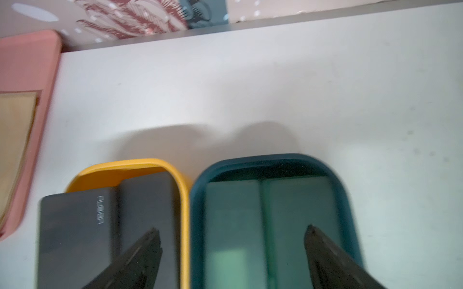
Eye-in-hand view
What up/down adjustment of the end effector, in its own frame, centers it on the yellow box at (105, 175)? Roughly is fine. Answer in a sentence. It's 4 centimeters down.
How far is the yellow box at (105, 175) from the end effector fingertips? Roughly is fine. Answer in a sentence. I'd put it at 20 centimeters.
